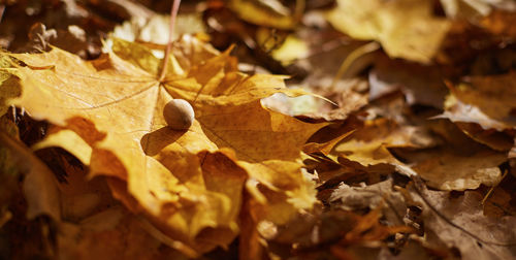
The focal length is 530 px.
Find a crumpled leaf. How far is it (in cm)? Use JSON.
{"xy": [380, 140], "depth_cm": 30.9}
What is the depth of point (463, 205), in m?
0.255
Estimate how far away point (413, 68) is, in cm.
41.2
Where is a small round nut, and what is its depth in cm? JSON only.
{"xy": [179, 115], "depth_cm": 25.5}
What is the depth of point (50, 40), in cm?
30.7
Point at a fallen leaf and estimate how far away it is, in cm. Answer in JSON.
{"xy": [372, 200], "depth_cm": 24.1}
